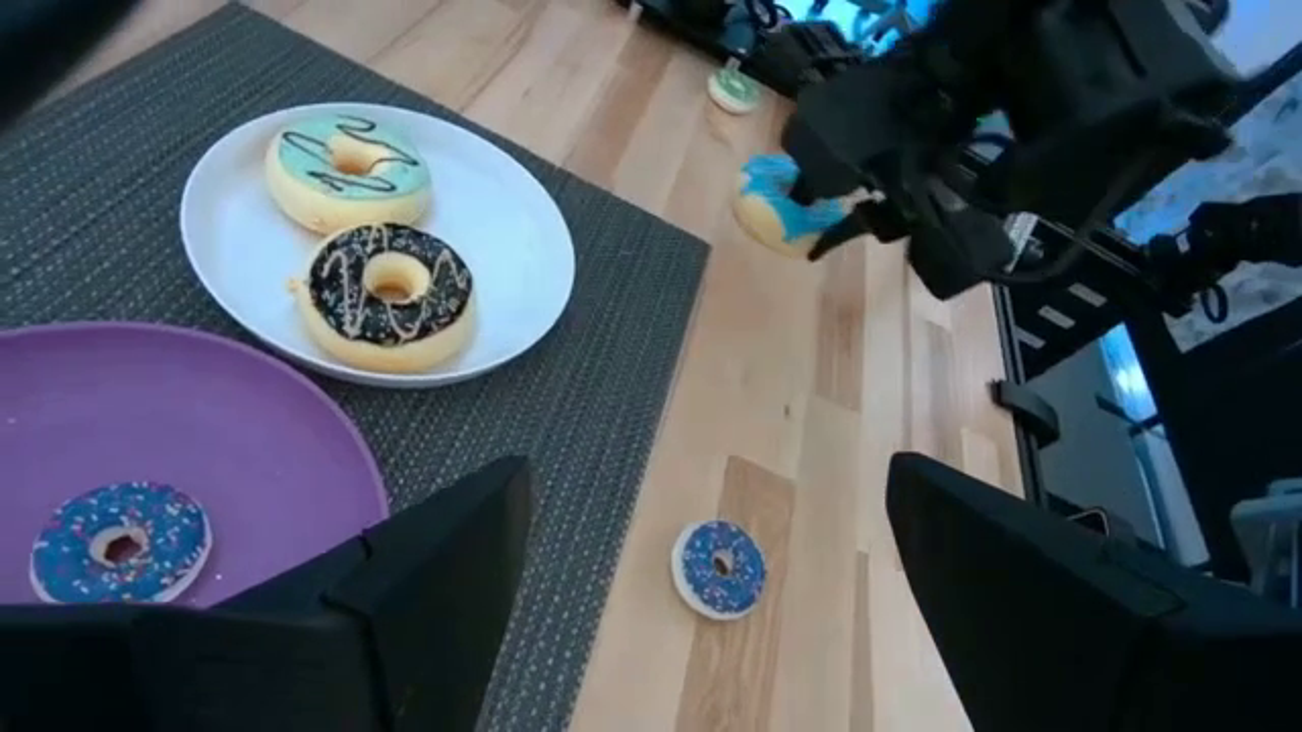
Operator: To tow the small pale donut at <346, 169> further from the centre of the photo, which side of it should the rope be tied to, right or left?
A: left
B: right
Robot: A
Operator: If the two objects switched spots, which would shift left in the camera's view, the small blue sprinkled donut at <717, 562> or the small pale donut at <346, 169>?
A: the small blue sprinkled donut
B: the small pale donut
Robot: A
